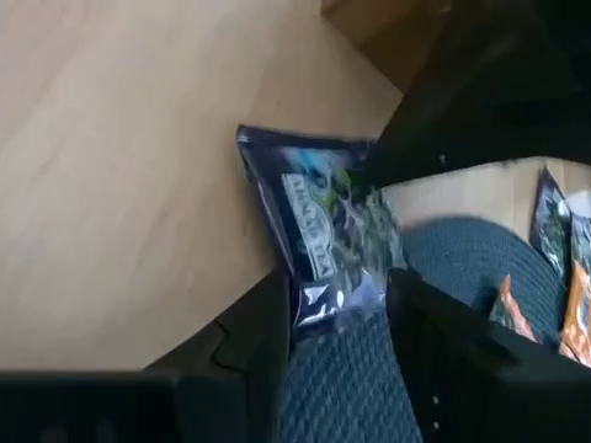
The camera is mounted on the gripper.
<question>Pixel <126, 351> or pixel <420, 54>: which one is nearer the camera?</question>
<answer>pixel <126, 351></answer>
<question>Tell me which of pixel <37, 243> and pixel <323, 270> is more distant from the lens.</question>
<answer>pixel <323, 270></answer>
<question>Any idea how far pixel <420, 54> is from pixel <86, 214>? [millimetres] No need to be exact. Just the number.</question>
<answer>139</answer>
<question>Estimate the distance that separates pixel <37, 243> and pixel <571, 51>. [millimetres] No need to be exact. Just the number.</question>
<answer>142</answer>
